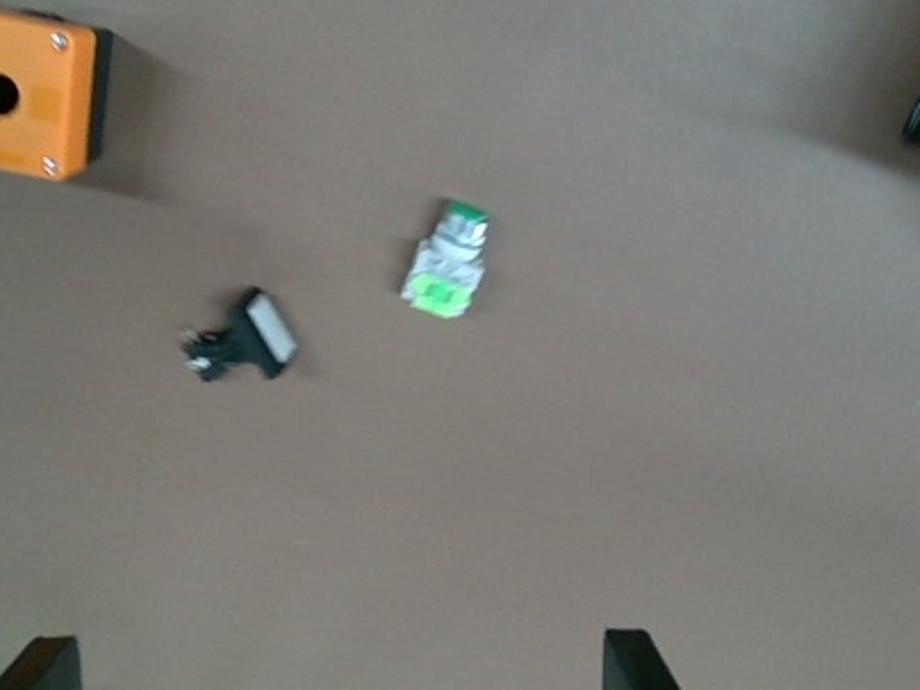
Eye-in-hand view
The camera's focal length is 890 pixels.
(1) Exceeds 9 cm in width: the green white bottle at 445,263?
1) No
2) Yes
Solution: 1)
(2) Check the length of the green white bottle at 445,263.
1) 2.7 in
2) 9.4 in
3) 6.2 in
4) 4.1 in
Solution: 1)
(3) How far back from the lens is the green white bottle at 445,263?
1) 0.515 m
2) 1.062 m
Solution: 1)
